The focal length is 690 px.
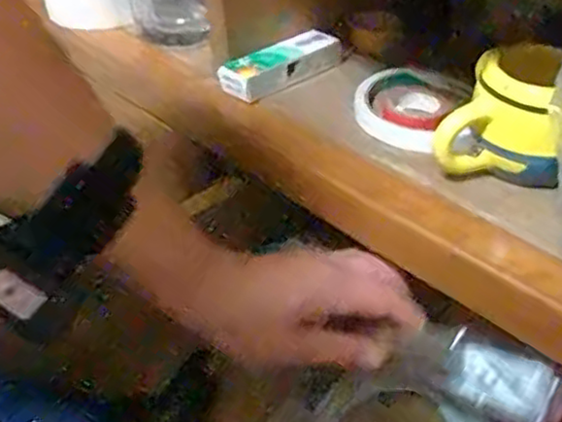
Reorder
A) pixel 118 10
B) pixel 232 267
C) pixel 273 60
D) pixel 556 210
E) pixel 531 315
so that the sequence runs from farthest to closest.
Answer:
pixel 118 10 > pixel 273 60 > pixel 232 267 > pixel 556 210 > pixel 531 315

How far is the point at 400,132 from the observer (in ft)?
1.402

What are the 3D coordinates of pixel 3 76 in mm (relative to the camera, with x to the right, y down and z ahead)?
(-126, -61, 336)

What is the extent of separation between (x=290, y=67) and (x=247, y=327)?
0.617 ft

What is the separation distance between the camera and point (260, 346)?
1.386 feet

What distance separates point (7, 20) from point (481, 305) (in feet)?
0.871

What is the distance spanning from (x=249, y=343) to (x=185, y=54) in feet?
0.820

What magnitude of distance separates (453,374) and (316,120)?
0.188 m

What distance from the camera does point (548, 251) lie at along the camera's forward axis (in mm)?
343

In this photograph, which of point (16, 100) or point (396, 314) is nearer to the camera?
point (16, 100)

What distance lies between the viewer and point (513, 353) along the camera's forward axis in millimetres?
362

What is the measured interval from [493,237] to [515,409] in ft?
0.306

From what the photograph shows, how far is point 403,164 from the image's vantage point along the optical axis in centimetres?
41.4

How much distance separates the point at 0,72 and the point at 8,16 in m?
0.027

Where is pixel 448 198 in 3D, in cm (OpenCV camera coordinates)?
(9.5, -0.7, 38.3)

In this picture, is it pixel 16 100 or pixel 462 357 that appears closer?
pixel 16 100

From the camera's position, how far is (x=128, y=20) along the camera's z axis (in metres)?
0.588

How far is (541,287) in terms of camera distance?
0.319m

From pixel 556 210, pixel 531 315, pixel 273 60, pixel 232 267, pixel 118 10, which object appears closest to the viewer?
pixel 531 315

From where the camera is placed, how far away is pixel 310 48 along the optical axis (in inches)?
20.13

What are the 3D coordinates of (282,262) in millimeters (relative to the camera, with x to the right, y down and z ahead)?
(2, 30, 407)

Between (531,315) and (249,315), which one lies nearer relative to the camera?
(531,315)

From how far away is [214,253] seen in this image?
418 millimetres
